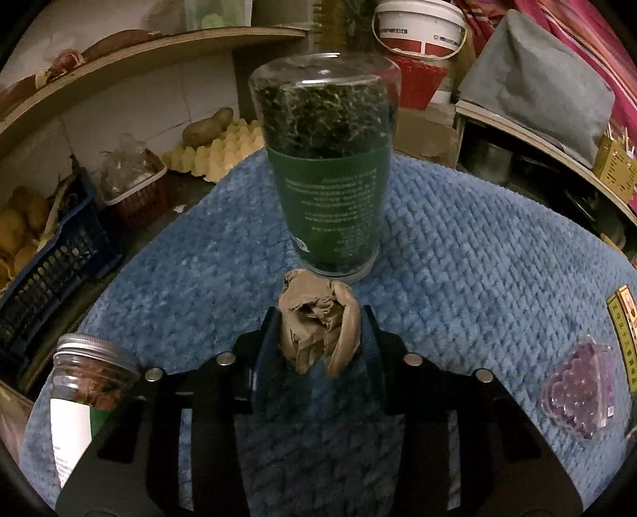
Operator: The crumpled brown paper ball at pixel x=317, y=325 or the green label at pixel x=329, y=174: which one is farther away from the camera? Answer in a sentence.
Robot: Checking the crumpled brown paper ball at pixel x=317, y=325 against the green label at pixel x=329, y=174, the farther from the camera turns out to be the crumpled brown paper ball.
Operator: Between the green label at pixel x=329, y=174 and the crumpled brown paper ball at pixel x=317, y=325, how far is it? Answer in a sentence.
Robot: A straight line from the crumpled brown paper ball at pixel x=317, y=325 to the green label at pixel x=329, y=174 would be 2.6 inches long.
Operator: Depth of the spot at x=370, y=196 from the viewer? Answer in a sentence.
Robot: Measured from the camera, the spot at x=370, y=196 is 4.1 inches away.
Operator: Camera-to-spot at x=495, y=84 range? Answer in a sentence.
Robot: The spot at x=495, y=84 has a depth from the camera of 18.0 inches.
